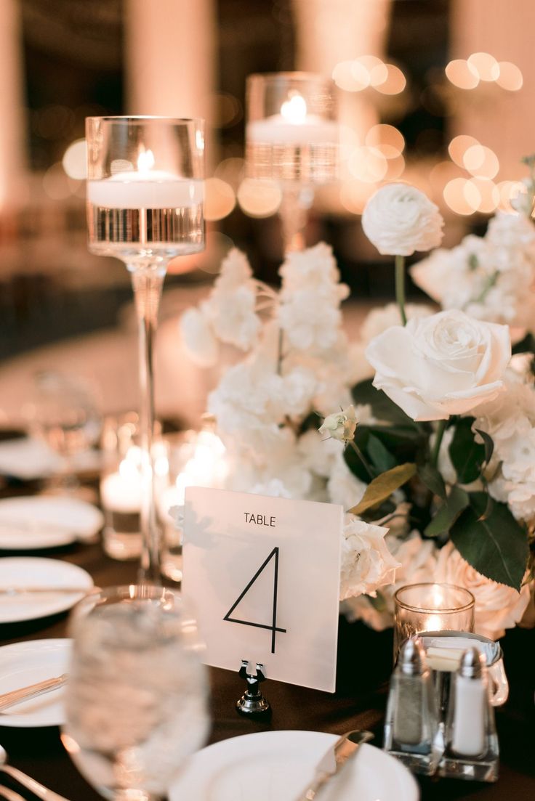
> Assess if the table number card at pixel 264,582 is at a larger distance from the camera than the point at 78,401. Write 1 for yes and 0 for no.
0
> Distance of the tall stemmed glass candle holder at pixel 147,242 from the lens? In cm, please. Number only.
120.6
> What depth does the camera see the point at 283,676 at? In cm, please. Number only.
109.8
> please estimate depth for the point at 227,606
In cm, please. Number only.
112.0
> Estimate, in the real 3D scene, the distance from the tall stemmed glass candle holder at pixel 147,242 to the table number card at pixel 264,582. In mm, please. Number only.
312
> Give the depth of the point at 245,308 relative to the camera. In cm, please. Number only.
126.5
